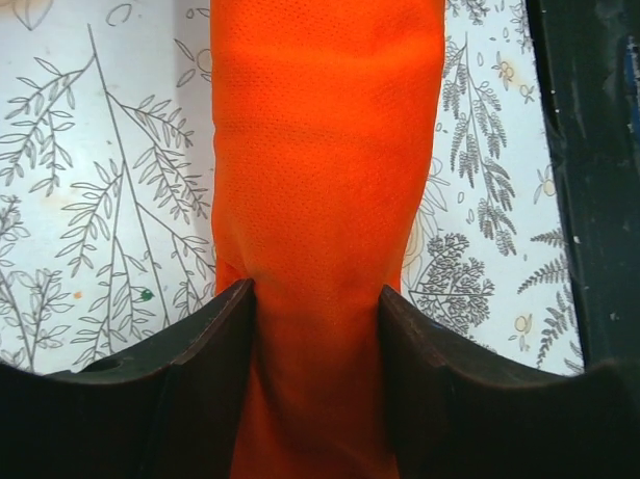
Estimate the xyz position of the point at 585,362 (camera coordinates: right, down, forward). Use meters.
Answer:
(0.145, 0.067, 0.221)

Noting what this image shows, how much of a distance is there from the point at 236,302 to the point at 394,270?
0.176 feet

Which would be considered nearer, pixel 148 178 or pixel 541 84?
pixel 148 178

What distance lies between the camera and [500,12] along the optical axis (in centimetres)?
20.7

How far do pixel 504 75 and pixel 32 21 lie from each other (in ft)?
0.665

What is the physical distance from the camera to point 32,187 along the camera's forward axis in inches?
5.25

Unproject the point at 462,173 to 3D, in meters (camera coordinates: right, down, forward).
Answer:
(0.068, -0.032, 0.195)

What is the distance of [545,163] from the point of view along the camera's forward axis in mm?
214

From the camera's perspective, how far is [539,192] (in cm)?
21.2

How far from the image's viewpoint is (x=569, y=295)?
0.217 metres

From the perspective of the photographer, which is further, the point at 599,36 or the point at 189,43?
the point at 599,36

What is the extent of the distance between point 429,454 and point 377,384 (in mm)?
54

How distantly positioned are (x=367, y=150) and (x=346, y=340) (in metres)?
0.057

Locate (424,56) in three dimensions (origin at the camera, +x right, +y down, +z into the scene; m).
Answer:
(0.032, -0.056, 0.125)

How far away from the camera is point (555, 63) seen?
22.3 centimetres

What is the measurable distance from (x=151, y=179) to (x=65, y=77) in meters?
0.044

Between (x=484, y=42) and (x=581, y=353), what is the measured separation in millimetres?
171

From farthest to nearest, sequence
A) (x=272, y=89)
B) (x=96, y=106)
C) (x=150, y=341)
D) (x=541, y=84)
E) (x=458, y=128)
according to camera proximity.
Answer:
(x=541, y=84) → (x=458, y=128) → (x=96, y=106) → (x=272, y=89) → (x=150, y=341)

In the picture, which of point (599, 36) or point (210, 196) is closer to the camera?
point (210, 196)

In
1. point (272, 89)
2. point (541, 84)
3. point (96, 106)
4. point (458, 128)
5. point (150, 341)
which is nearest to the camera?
point (150, 341)

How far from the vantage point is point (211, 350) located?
0.090 metres

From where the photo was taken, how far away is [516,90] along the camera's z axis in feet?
0.685

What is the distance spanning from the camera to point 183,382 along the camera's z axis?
7.1 centimetres
